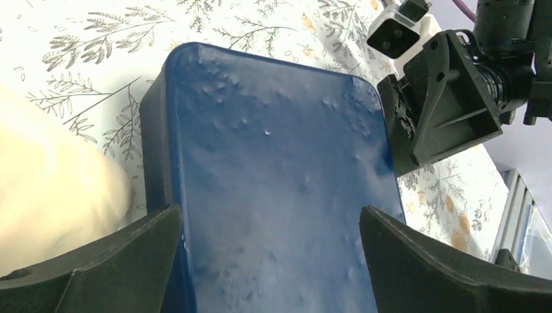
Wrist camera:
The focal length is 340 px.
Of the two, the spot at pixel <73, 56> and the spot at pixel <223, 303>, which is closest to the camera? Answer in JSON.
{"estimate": "spot at pixel <223, 303>"}

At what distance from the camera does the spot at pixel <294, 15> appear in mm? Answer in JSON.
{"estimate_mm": 374}

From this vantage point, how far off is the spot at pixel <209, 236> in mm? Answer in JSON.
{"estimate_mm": 164}

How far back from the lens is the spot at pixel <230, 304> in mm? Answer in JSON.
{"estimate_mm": 161}

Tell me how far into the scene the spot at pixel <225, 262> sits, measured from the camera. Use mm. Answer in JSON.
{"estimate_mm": 165}

